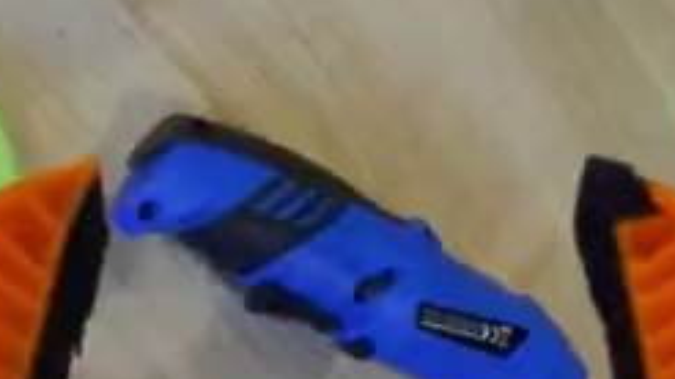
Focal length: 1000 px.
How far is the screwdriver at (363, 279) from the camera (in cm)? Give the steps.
Real size ≈ 4.9 cm
Endpoints: (330, 342), (396, 218)
Size in pixels = sqrt((396 - 330)^2 + (342 - 218)^2) = 140 px
Depth = focal length * real size / size in pixels = 1000 * 4.9 / 140 = 35.0 cm
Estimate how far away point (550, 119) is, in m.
0.440
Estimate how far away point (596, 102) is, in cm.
45.6
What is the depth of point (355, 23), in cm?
38.9
